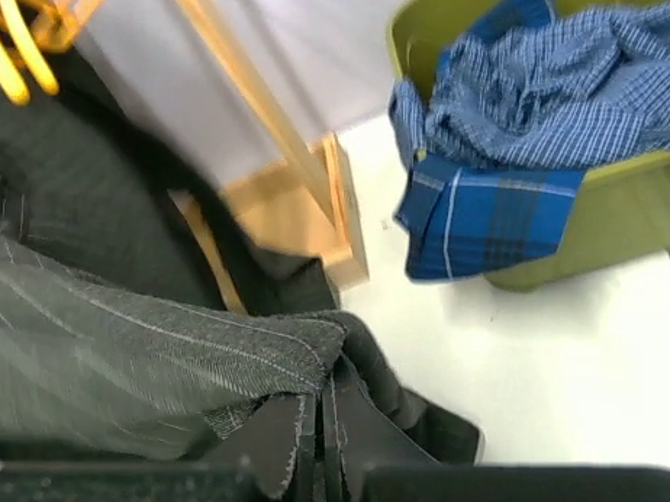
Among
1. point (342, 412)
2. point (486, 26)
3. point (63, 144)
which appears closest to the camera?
point (342, 412)

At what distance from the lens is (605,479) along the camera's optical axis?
0.033 m

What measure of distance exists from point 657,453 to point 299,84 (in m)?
0.647

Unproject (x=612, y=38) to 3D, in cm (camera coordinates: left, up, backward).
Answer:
(-24.1, 18.4, -50.8)

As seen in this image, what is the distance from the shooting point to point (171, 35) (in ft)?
2.529

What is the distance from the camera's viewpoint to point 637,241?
53.7cm

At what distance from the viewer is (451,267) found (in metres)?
0.483

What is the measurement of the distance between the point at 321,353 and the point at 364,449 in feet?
0.149

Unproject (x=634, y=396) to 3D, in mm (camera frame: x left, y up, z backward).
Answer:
(-263, -128, -491)

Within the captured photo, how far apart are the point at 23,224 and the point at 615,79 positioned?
1.611 feet

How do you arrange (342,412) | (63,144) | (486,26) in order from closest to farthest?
(342,412) < (63,144) < (486,26)

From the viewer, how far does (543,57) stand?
575 millimetres

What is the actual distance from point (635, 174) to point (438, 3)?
1.246 feet

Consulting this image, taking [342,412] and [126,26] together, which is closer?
[342,412]

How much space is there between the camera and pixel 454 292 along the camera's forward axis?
63.5cm

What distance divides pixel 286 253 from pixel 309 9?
0.326m

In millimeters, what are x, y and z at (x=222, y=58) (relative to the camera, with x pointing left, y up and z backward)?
(113, 192, -583)

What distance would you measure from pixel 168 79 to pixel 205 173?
0.175 metres

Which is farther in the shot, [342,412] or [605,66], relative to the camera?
[605,66]

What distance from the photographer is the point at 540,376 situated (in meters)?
0.537

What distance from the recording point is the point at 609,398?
1.636 feet

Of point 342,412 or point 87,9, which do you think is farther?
point 87,9

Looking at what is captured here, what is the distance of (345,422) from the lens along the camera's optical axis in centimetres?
9.5
